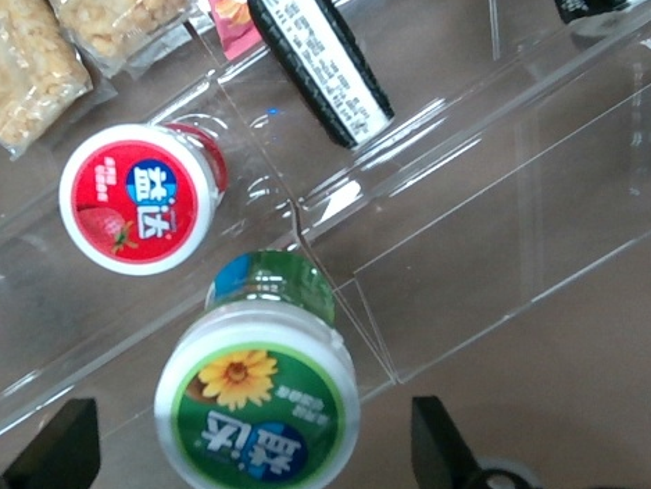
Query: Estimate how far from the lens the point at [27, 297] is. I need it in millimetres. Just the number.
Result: 365
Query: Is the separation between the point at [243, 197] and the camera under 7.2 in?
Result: no
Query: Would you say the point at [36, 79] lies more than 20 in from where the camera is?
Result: no
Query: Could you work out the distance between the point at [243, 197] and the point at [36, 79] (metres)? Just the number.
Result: 0.142
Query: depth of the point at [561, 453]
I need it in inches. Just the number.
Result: 16.5
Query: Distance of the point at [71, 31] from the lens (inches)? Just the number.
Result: 11.3
